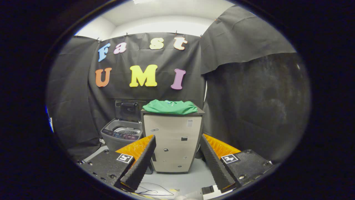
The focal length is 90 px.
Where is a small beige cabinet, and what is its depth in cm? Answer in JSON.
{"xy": [172, 141], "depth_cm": 54.8}
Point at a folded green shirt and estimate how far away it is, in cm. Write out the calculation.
Pixel: (170, 107)
Edge pixels: (143, 105), (197, 108)
Span in pixels = √((197 − 143)² + (108 − 105)²) = 54 px
True span ≈ 34.4 cm
Distance from the camera = focal length × true span / span in pixels = 90 × 34.4 / 54 = 57.3 cm
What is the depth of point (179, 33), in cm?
94.6
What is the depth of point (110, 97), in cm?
96.2
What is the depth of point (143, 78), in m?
1.009
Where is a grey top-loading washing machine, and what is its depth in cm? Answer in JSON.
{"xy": [122, 134], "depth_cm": 56.2}
